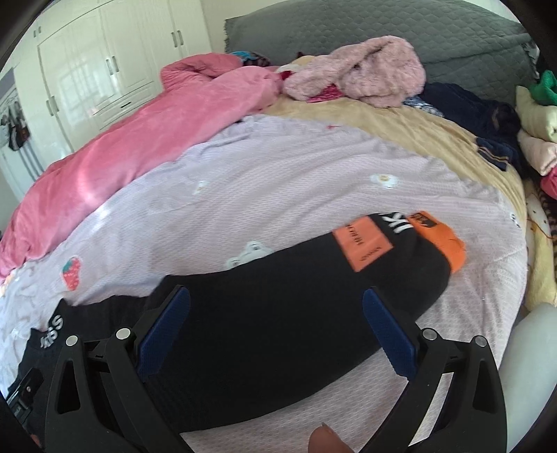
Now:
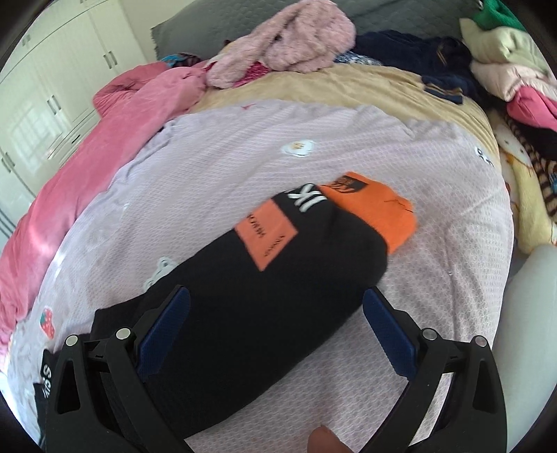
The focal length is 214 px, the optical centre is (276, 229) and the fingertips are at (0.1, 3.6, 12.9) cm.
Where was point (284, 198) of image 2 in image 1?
[379, 219]
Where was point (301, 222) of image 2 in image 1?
[395, 240]
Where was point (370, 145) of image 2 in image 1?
[438, 194]
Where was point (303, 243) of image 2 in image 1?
[396, 256]
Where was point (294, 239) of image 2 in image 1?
[389, 252]
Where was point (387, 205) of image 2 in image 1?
[450, 242]
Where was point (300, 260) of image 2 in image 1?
[392, 268]
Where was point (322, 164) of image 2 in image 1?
[403, 199]
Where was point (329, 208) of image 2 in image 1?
[414, 234]
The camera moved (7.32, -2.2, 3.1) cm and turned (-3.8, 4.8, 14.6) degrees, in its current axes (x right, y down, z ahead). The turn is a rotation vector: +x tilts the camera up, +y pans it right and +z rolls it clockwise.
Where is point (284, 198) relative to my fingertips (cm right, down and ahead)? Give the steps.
In image 1: (379, 219)
Lens distortion: too large to triangulate
Depth ≈ 17.1 cm
Right of the camera = (x − centre x) × depth / focal length = (284 − 276) × 17.1 / 214 = 0.6 cm
Down from the camera = (y − centre y) × depth / focal length = (198 − 229) × 17.1 / 214 = -2.5 cm
From the fingertips = (right, down, depth) − fingertips = (0.6, -2.5, 17.1) − (0.1, 3.6, 12.9) = (0.5, -6.1, 4.2) cm
Would the fingertips close on that exact spot? no
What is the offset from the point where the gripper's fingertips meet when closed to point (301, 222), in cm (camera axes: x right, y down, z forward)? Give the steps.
In image 1: (395, 240)
Lens distortion: too large to triangulate
Depth ≈ 15.0 cm
Right of the camera = (x − centre x) × depth / focal length = (301 − 276) × 15.0 / 214 = 1.8 cm
Down from the camera = (y − centre y) × depth / focal length = (222 − 229) × 15.0 / 214 = -0.5 cm
From the fingertips = (right, down, depth) − fingertips = (1.8, -0.5, 15.0) − (0.1, 3.6, 12.9) = (1.7, -4.1, 2.1) cm
Would the fingertips close on that exact spot? no
